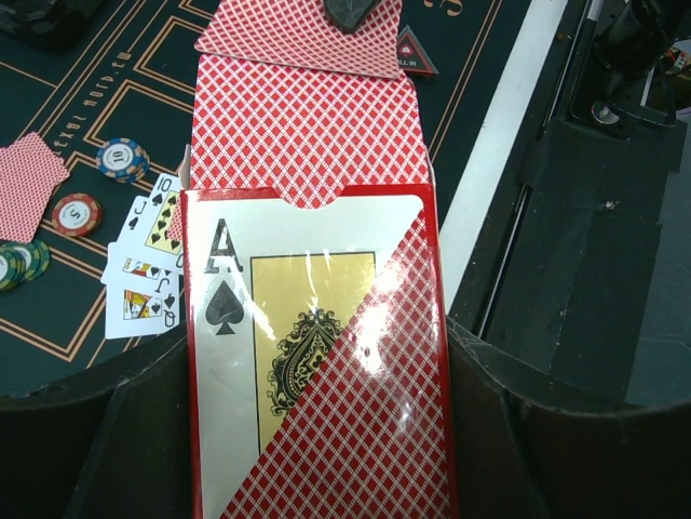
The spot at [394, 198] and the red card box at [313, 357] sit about 0.045 metres from each other.
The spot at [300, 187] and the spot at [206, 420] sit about 0.059 metres from each other.
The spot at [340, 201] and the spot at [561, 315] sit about 0.350 metres from each other.
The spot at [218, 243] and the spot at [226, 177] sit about 0.017 metres from each other.
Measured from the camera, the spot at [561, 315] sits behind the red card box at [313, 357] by 0.286 metres.
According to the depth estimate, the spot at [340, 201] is 0.108 metres from the camera.
